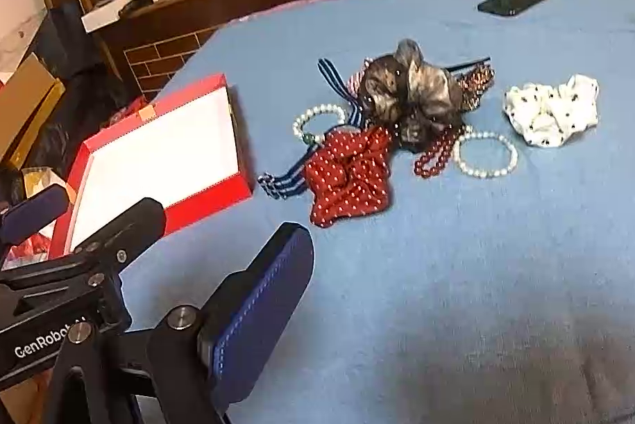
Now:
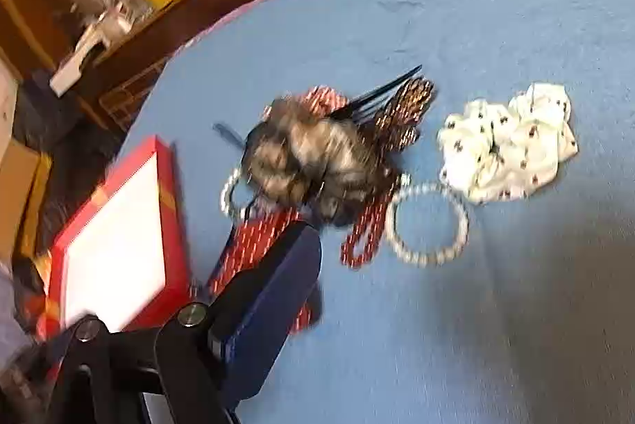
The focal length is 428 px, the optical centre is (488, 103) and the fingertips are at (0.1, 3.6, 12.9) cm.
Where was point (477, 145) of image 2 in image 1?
[535, 104]
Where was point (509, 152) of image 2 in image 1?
[557, 109]
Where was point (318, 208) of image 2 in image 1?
[401, 133]
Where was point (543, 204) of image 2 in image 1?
[572, 149]
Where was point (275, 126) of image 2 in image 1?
[395, 60]
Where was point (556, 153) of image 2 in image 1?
[589, 114]
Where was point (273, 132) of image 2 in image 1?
[392, 63]
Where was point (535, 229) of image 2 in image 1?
[567, 162]
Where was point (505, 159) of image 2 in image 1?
[554, 113]
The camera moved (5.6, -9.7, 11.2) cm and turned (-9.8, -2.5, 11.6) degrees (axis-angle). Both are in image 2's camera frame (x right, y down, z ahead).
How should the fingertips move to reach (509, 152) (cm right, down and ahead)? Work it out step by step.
In image 1: (557, 109)
Lens distortion: small
Corrected for the turn = (557, 109) rotated by (9.8, 2.5, -11.6) degrees = (570, 19)
Disparity in y = 19 - 152 = -133 px
Pixels from centre = 19 - 103 = -84 px
Depth = (focal length * move down - pixels from centre * move ahead) / disparity = (428 * (-9.7) - (-84) * 11.2) / (-133) = (-4151.6 - (-940.8)) / (-133) = -3210.8 / (-133) = 24.1 cm
Right of the camera = (x - centre x) * depth / focal length = (509 - 488) * 24.1 / 428 = 1.2 cm
Down from the camera = (y - centre y) * depth / focal length = (152 - 103) * 24.1 / 428 = 2.8 cm
Offset = (right, down, depth) - fingertips = (1.2, 2.8, 24.1) - (0.1, 3.6, 12.9) = (1.1, -0.8, 11.2) cm
Between the fingers? no
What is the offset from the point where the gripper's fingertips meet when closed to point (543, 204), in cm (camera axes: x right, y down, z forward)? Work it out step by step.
In image 1: (572, 149)
Lens distortion: small
Corrected for the turn = (572, 149) rotated by (9.8, 2.5, -11.6) degrees = (592, 56)
Disparity in y = 56 - 204 = -148 px
Pixels from centre = 56 - 103 = -47 px
Depth = (focal length * move down - pixels from centre * move ahead) / disparity = (428 * (-9.7) - (-47) * 11.2) / (-148) = (-4151.6 - (-526.4)) / (-148) = -3625.2 / (-148) = 24.5 cm
Right of the camera = (x - centre x) * depth / focal length = (543 - 488) * 24.5 / 428 = 3.1 cm
Down from the camera = (y - centre y) * depth / focal length = (204 - 103) * 24.5 / 428 = 5.8 cm
Offset = (right, down, depth) - fingertips = (3.1, 5.8, 24.5) - (0.1, 3.6, 12.9) = (3.0, 2.2, 11.6) cm
Between the fingers? no
